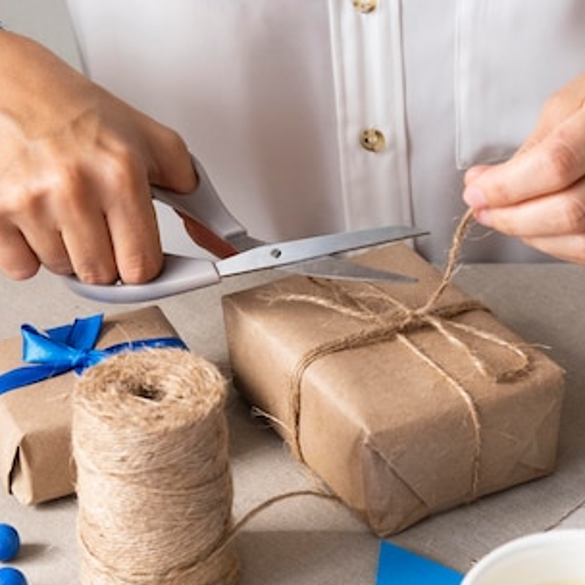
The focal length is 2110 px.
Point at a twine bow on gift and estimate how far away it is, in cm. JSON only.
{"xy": [399, 330], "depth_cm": 110.4}
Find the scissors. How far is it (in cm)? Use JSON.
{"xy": [241, 251], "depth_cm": 113.2}
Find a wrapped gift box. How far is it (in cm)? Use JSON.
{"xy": [397, 387], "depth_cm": 106.2}
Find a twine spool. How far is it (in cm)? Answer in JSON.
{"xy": [154, 487], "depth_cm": 98.2}
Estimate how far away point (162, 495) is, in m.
0.98
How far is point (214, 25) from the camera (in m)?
1.32
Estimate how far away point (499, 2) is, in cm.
129.2
